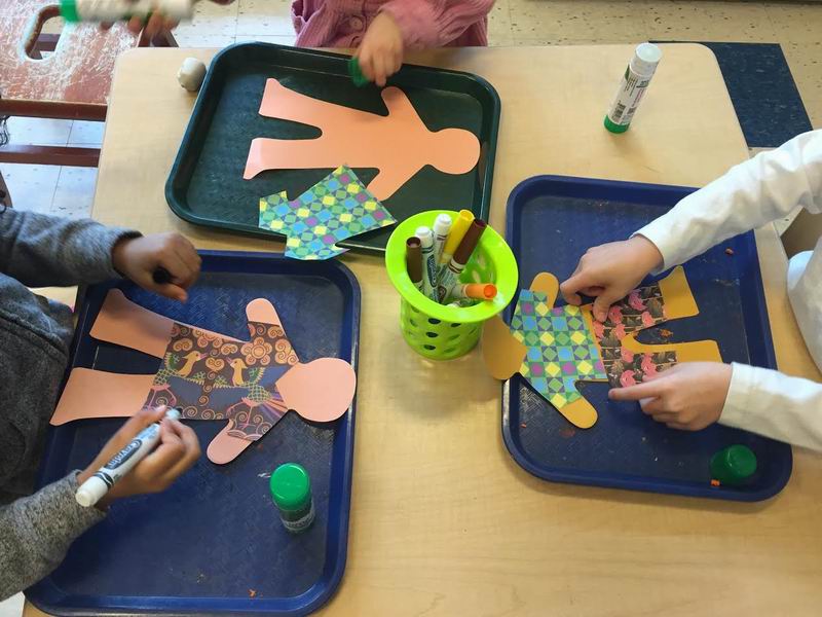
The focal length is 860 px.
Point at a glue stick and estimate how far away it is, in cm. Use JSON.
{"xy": [633, 87], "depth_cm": 99.8}
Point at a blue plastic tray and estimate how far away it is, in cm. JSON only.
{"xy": [623, 426], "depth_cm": 88.4}
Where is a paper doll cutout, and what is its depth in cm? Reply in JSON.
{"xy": [210, 376], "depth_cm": 89.3}
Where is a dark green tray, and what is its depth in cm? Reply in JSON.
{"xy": [326, 80], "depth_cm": 110.5}
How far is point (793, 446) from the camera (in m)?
0.871
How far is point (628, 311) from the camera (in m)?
0.946
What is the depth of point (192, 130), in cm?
103.1
